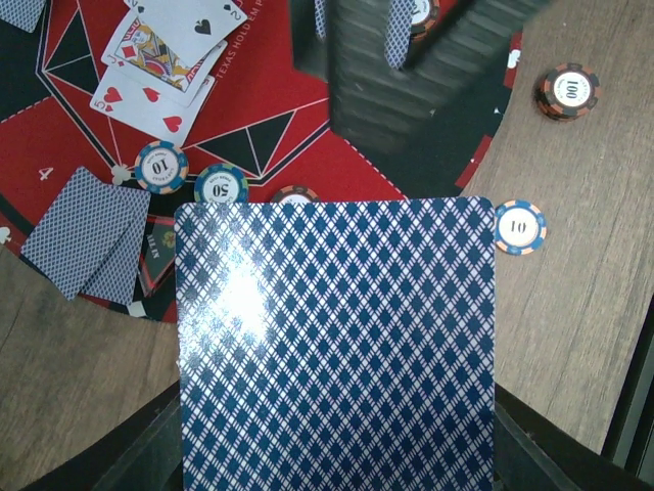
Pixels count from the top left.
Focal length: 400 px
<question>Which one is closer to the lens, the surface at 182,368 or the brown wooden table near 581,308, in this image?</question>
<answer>surface at 182,368</answer>
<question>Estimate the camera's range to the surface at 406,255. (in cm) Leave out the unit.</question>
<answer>7.2</answer>
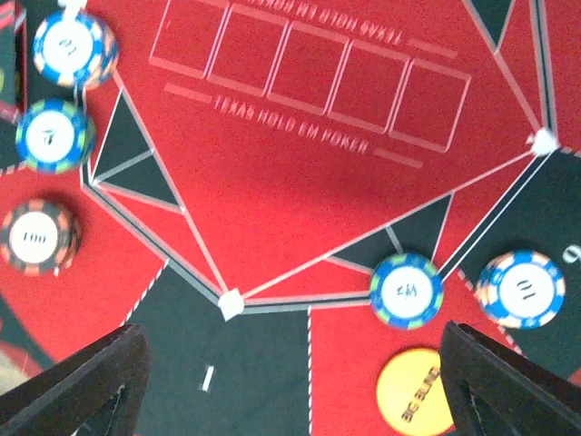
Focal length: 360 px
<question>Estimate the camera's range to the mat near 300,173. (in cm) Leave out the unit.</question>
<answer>20.6</answer>
